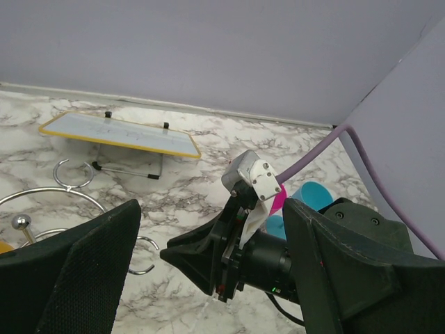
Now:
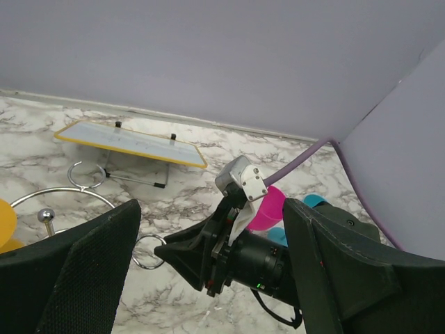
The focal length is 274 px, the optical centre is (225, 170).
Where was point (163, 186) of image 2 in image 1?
[157, 177]
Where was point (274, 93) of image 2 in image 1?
[269, 77]
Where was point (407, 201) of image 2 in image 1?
[407, 184]
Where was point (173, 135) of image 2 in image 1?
[166, 124]
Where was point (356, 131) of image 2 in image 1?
[354, 114]
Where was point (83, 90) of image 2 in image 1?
[69, 80]
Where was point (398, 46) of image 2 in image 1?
[398, 23]
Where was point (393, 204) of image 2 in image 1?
[392, 188]
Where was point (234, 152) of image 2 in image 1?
[230, 139]
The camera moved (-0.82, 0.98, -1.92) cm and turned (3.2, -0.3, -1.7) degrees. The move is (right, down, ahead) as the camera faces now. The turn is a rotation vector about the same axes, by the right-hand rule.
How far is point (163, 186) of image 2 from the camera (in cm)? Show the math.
Match in image 1: (157, 177)
Lens distortion: small
With the camera's turn undone = (157, 177) rotated by (-3.2, 0.3, 1.7) degrees = (158, 190)
Shift in x = 158 − 163 = -5 px, too small to triangulate
Depth ≈ 67.4 cm
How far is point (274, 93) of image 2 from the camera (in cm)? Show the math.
Match in image 1: (269, 77)
Lens distortion: small
With the camera's turn undone = (269, 77) rotated by (-3.2, 0.3, 1.7) degrees = (272, 95)
Shift in x = 272 − 274 = -2 px, too small to triangulate
Depth ≈ 86.5 cm
